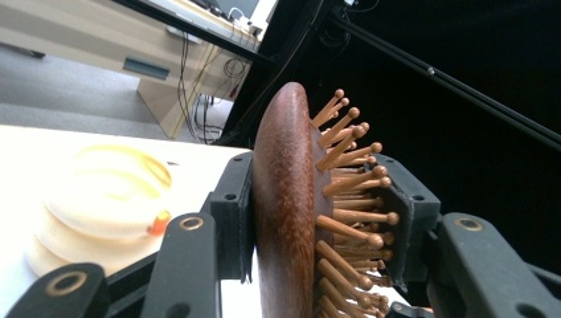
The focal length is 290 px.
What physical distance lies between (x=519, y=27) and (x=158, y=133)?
66.64 inches

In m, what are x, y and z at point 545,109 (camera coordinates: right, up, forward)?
(0.815, 0.153, 0.878)

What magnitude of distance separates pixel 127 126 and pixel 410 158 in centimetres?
143.4

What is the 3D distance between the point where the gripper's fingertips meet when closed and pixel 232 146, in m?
1.468

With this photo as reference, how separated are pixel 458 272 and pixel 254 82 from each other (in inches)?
56.97

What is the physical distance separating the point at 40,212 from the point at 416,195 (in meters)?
0.250

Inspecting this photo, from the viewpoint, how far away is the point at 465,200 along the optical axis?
1.032 metres

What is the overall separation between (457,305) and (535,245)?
114.8cm

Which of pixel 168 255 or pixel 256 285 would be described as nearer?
pixel 168 255

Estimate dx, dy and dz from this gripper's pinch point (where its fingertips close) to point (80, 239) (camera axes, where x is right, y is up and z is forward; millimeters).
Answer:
(-156, -51, 94)

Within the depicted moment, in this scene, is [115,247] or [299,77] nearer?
[115,247]

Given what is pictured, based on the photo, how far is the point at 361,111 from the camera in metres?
1.336

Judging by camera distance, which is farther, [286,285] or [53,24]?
[53,24]

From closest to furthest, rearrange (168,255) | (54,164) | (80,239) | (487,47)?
(168,255) → (80,239) → (54,164) → (487,47)

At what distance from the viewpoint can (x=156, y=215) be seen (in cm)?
22.2

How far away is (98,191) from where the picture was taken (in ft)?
0.673

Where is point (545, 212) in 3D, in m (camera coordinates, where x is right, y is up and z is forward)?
(0.819, -0.166, 0.883)

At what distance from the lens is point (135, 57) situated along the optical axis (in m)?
1.315

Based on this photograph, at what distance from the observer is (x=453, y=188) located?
41.69 inches

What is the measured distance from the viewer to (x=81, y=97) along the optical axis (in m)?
1.546

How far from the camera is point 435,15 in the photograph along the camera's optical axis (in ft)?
3.691

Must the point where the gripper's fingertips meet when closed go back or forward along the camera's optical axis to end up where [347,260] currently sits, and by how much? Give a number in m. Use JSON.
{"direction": "back", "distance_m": 0.023}

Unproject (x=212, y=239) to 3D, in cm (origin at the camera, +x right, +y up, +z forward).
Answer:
(-1.6, -1.9, 6.7)

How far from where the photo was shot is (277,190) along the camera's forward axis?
0.245ft

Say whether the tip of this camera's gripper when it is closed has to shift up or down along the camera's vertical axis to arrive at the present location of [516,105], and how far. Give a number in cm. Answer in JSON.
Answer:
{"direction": "up", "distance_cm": 18.1}

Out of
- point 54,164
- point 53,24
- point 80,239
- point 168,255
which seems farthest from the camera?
point 53,24

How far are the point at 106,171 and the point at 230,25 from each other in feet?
4.662
